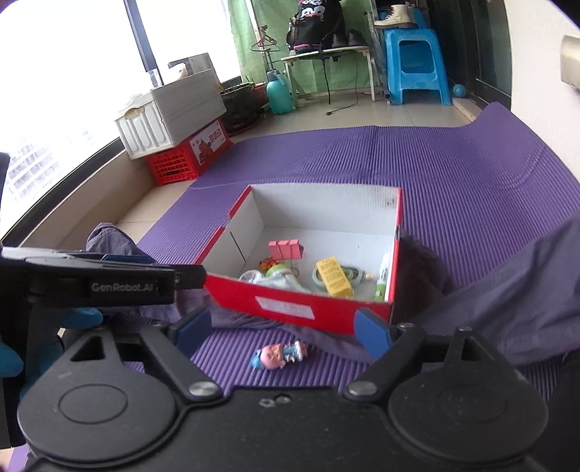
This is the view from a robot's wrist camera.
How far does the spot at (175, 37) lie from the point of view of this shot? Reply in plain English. Close to 113.0 centimeters.
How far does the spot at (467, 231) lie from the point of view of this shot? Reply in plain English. Close to 44.9 centimeters.
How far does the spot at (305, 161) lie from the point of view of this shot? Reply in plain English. Close to 82.6 centimeters.
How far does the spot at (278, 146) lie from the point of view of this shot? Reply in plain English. Close to 98.9 centimeters.
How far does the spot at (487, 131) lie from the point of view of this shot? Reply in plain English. Close to 66.1 centimeters.
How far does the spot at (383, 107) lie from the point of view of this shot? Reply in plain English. Close to 120.1 centimeters.
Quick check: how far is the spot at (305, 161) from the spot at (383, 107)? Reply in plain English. Best guess: 73.4 centimeters.
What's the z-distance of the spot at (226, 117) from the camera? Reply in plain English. About 126.5 centimeters.
